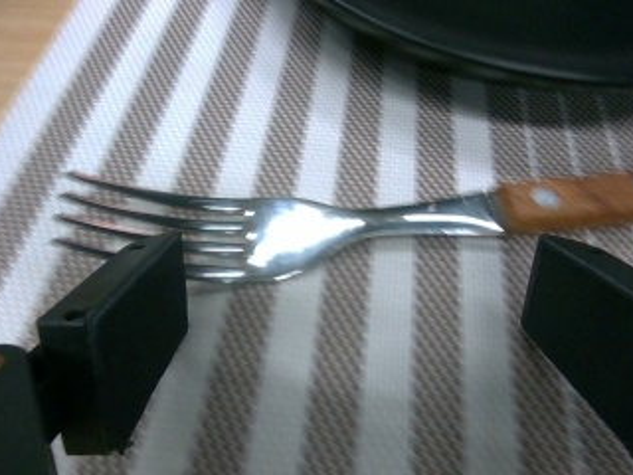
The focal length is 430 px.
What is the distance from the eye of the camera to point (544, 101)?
0.141 meters

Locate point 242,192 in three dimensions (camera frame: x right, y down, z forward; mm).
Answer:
(-21, -13, 121)

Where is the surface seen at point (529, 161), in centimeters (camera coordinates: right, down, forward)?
(6.4, -2.3, 12.8)

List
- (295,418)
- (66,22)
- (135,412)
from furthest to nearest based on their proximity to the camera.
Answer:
(66,22) → (295,418) → (135,412)

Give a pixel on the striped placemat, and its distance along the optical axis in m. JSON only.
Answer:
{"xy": [408, 377], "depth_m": 0.097}

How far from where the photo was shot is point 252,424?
92 millimetres

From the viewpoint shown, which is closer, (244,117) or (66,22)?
(244,117)

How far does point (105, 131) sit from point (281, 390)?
3.70 inches

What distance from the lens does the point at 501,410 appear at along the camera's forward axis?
95mm

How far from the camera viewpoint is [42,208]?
0.382 ft

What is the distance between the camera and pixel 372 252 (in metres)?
0.112

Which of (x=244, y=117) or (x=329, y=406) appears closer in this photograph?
(x=329, y=406)

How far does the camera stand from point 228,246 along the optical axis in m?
0.112

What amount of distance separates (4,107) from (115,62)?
0.037 metres

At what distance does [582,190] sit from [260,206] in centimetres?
8.5

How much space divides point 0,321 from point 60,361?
56 millimetres

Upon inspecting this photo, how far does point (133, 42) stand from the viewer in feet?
0.492

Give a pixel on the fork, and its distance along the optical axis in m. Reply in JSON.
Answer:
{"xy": [289, 226], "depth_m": 0.115}

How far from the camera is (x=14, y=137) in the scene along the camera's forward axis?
0.128 meters

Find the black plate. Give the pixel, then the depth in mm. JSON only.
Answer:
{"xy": [527, 38], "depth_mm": 140}
